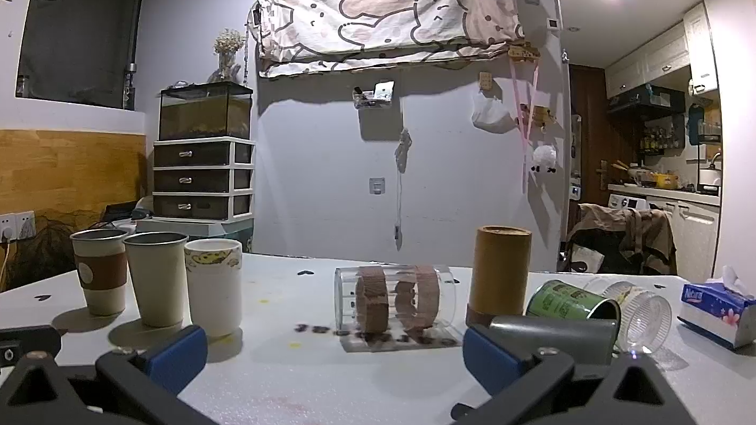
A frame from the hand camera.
Drawing a vertical line through the tan cylinder at (503, 248), how many of the white paper cup at (212, 260) and the tan cylinder at (503, 248) lie strictly to its right in the picture: none or one? None.
Suppose the tan cylinder at (503, 248) and the white paper cup at (212, 260) switched positions. On which side of the tan cylinder at (503, 248) would the white paper cup at (212, 260) then be, right or left? Right.
